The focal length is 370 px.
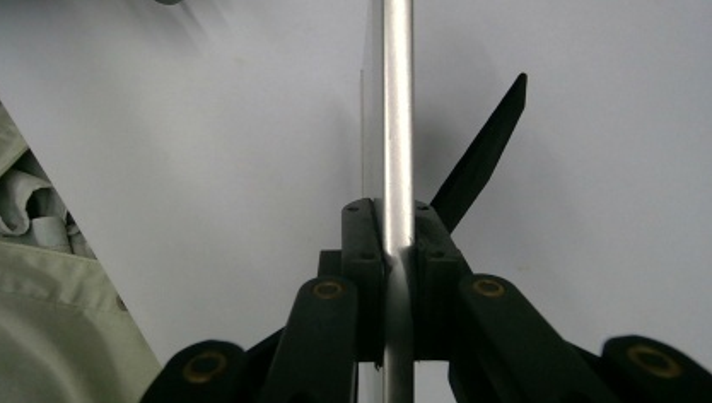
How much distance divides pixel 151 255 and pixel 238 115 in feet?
0.391

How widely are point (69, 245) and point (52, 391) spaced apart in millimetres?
126

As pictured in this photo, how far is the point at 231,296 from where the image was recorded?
263mm

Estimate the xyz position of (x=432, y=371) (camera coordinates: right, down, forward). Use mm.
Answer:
(54, 119, 258)

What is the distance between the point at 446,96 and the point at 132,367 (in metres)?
0.328

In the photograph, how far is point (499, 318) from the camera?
6.2cm

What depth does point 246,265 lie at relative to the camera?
0.864 feet

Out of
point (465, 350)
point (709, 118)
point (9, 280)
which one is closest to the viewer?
point (465, 350)

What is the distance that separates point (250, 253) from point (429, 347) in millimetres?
206

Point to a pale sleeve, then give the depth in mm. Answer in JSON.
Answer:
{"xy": [43, 323], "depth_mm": 298}

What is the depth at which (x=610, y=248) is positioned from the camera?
10.10 inches

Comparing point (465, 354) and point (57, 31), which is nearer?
point (465, 354)

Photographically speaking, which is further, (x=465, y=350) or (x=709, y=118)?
(x=709, y=118)

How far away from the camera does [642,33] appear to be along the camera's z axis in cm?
25.9

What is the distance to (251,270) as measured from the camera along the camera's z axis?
26.3cm

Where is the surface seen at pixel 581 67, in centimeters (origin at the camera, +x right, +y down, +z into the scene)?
(15.8, -9.4, 25.9)

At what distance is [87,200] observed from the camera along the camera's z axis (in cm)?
26.7

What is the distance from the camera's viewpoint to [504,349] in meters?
0.055
